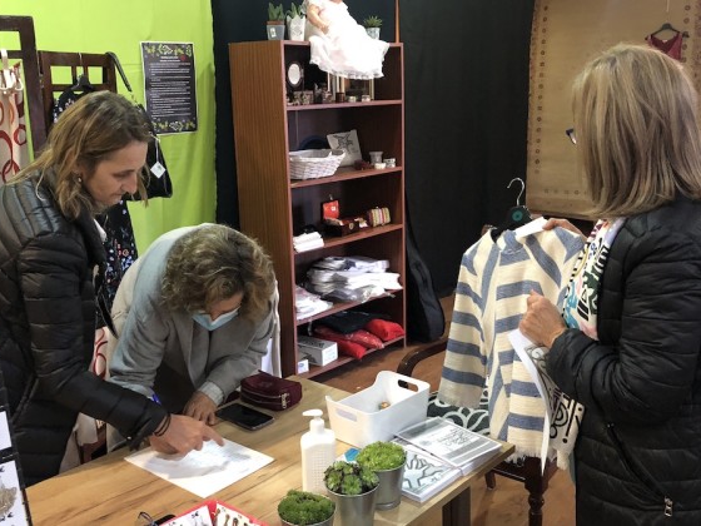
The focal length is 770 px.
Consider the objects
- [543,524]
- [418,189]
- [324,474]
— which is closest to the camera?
[324,474]

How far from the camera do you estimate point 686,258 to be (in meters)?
1.29

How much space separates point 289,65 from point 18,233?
2.38 m

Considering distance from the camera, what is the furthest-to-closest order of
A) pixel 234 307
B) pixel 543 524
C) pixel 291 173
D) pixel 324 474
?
pixel 291 173 → pixel 543 524 → pixel 234 307 → pixel 324 474

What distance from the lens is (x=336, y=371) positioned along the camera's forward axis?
4.22m

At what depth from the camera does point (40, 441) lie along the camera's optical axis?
1.81 m

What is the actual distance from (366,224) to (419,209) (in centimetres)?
89

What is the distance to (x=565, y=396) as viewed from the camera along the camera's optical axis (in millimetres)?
1609

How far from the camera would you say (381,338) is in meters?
4.38

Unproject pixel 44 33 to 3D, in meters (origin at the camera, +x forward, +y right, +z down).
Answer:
(3.02, -1.21, -0.91)

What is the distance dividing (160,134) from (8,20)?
3.57 ft

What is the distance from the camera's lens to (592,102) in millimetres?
1365

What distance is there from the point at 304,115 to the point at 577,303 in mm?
2866

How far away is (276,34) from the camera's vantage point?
3625mm

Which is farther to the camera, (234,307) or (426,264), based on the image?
(426,264)

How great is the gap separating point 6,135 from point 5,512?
186 centimetres

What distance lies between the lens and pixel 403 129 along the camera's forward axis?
4313mm

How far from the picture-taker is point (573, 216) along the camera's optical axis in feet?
21.5

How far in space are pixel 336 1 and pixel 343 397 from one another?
96.3 inches

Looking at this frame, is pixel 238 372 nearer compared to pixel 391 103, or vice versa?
pixel 238 372

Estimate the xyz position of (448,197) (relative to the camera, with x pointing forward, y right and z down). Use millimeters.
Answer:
(5301, 681, -455)

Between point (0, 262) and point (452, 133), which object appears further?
point (452, 133)

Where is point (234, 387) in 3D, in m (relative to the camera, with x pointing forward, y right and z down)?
(2.09, -0.32, 0.34)
